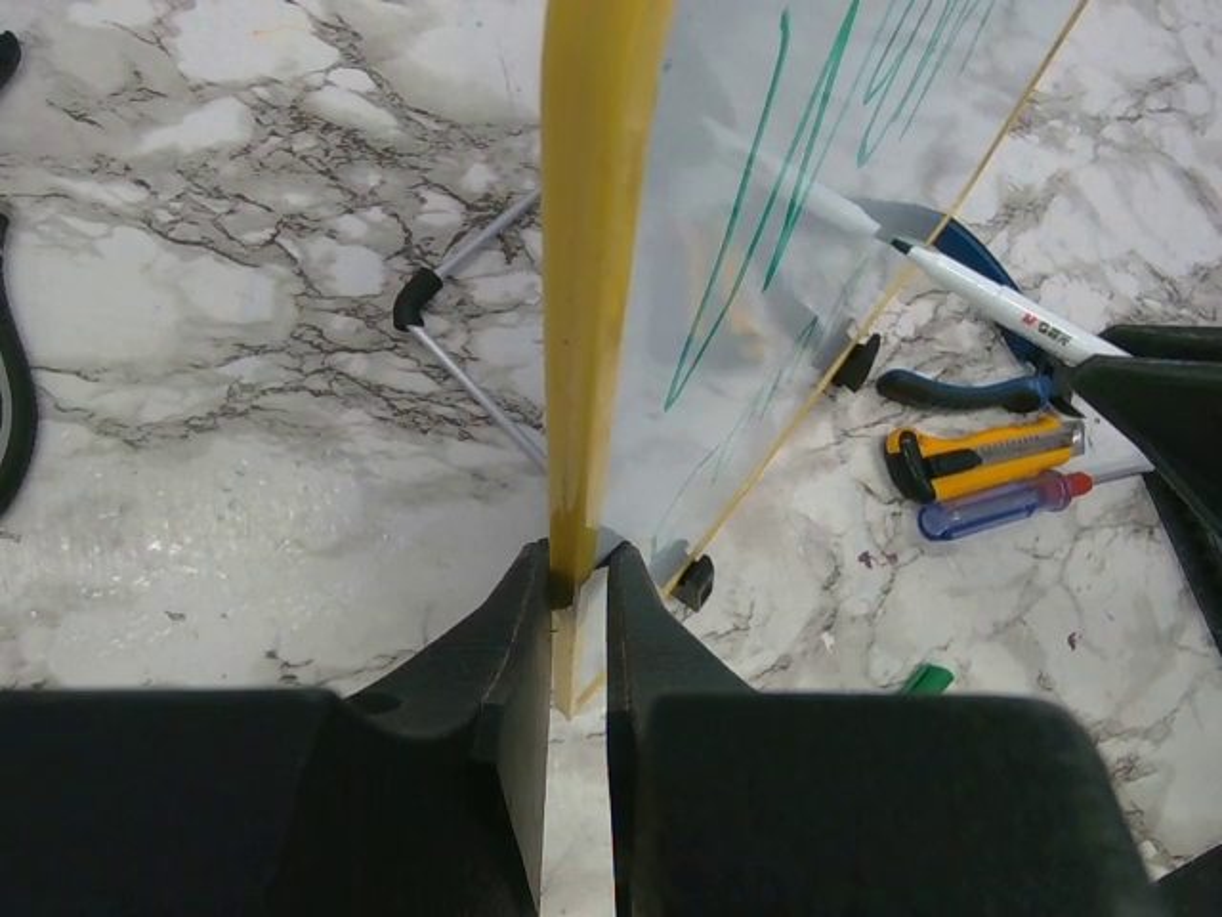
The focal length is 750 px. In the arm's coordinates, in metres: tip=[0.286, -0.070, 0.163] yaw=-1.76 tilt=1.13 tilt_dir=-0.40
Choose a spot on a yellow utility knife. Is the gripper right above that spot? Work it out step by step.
Yellow utility knife: at (974, 455)
Going straight down, the gripper lands at: (443, 594)
Offset right in the image ≈ 0.263 m
Offset up in the image ≈ 0.073 m
Image right, in the arm's axes = (cos(yaw), sin(yaw)) = (cos(-1.76), sin(-1.76)) = (-0.188, -0.982)
Image up, in the arm's axes = (-sin(yaw), cos(yaw)) = (0.982, -0.188)
Move = offset right × image right + offset up × image up = 0.263 × (-0.188, -0.982) + 0.073 × (0.982, -0.188) = (0.022, -0.272) m
Goal = tip + move = (0.286, -0.070) + (0.022, -0.272) = (0.308, -0.342) m
Distance to move = √(0.022² + (-0.272)²) = 0.273 m
Lined up (within 0.02 m)? 0.273 ≥ 0.02, so no
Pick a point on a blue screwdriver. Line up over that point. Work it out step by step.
Blue screwdriver: at (1005, 507)
Going straight down, the gripper lands at: (443, 594)
Offset right in the image ≈ 0.288 m
Offset up in the image ≈ 0.048 m
Image right, in the arm's axes = (cos(yaw), sin(yaw)) = (cos(-1.76), sin(-1.76)) = (-0.188, -0.982)
Image up, in the arm's axes = (-sin(yaw), cos(yaw)) = (0.982, -0.188)
Move = offset right × image right + offset up × image up = 0.288 × (-0.188, -0.982) + 0.048 × (0.982, -0.188) = (-0.007, -0.292) m
Goal = tip + move = (0.286, -0.070) + (-0.007, -0.292) = (0.279, -0.362) m
Distance to move = √((-0.007)² + (-0.292)²) = 0.292 m
Lined up to begin with (within 0.02 m)? 0.292 ≥ 0.02, so no
